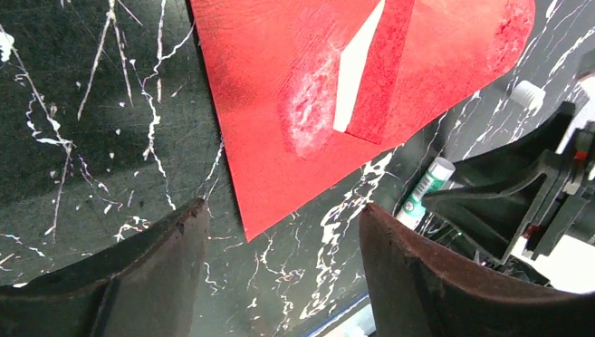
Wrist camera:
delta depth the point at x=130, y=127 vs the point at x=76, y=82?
Around 0.9 inches
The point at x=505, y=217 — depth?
Around 11.8 inches
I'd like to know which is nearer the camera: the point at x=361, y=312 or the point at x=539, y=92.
The point at x=539, y=92
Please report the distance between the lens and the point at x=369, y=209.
Around 5.2 inches
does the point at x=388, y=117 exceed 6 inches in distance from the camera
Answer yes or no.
Yes
